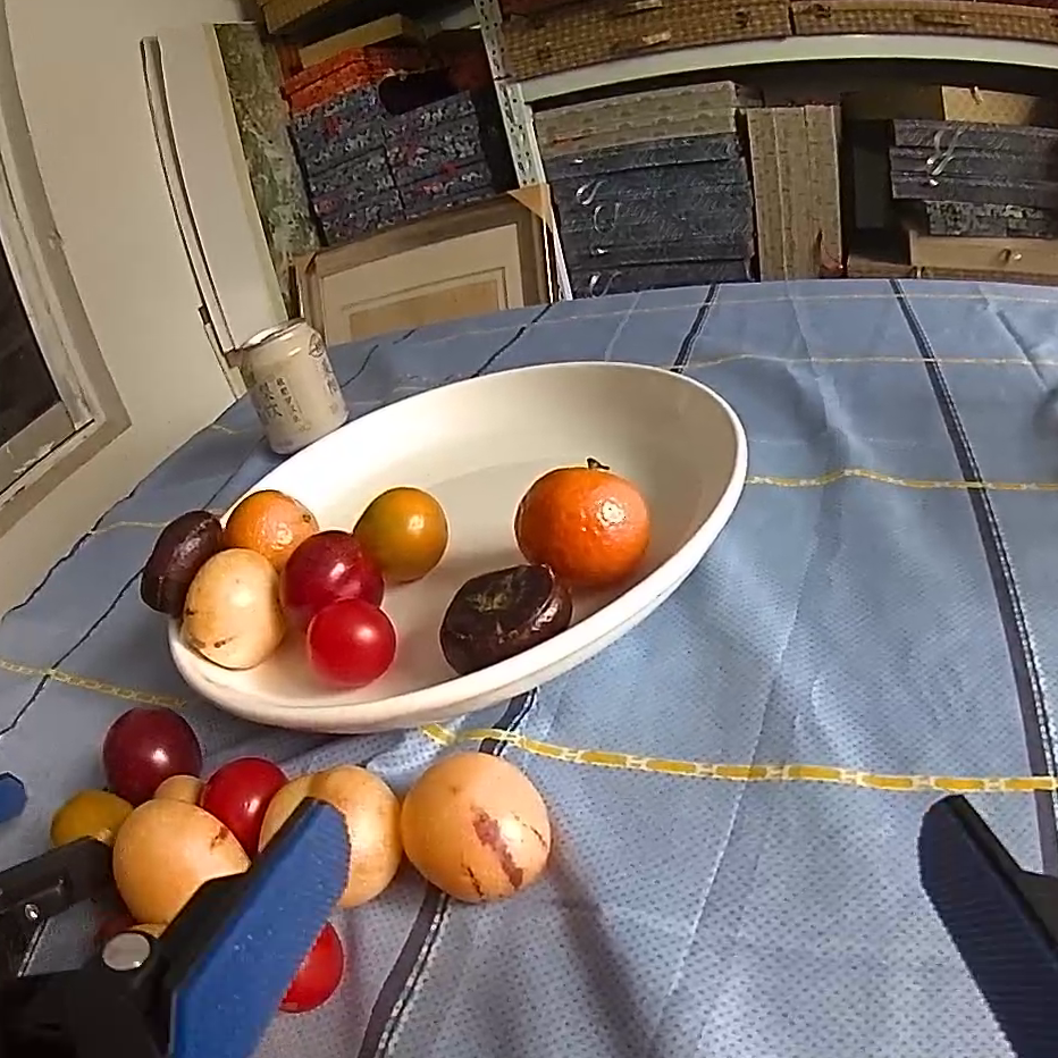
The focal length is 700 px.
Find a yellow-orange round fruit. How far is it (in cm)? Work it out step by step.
Position in the image: (582, 521)
Opposite edges: (529, 488), (641, 561)
Size in pixels = √((641 − 529)² + (561 − 488)²) = 134 px
Actual size ≈ 4.5 cm
Depth = focal length × actual size / size in pixels = 700 × 4.5 / 134 = 23.5 cm
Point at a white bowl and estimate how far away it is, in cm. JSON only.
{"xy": [475, 444], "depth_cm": 36.6}
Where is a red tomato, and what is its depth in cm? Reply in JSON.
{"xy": [311, 997], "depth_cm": 14.2}
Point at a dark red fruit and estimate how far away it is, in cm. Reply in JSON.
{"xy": [147, 746], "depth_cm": 19.8}
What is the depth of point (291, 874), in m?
0.09
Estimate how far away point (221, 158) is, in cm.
111.9
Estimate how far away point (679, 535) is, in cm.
25.3
